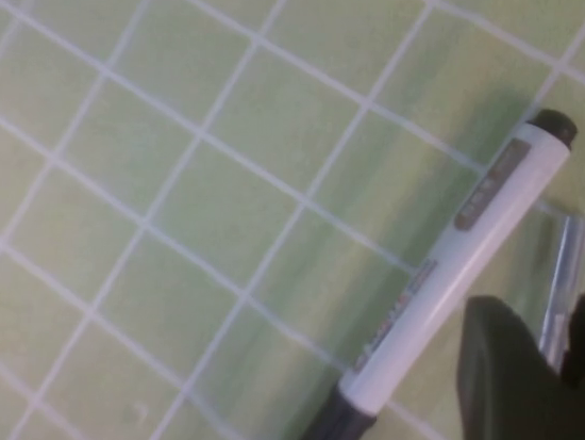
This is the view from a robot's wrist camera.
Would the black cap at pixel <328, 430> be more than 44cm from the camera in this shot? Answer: no
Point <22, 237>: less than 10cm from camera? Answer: no
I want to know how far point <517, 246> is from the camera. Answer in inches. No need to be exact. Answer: 8in
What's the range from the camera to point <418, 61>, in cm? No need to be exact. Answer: 23cm
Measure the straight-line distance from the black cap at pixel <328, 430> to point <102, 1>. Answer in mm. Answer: 187mm
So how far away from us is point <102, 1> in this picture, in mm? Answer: 262mm
